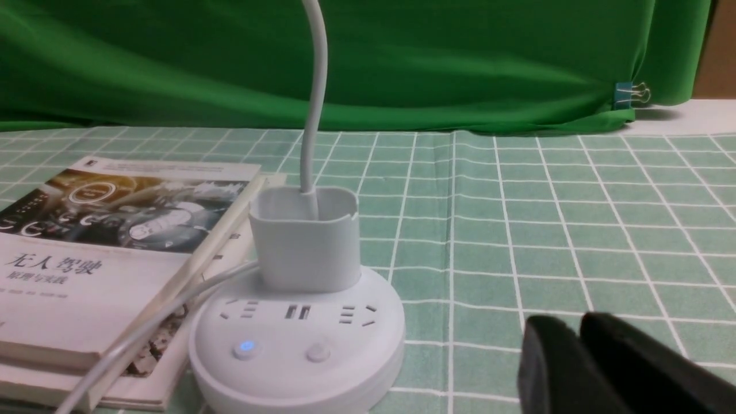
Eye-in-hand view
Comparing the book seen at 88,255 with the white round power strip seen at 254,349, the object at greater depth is the book.
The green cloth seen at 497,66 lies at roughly 0.630 m from the camera.
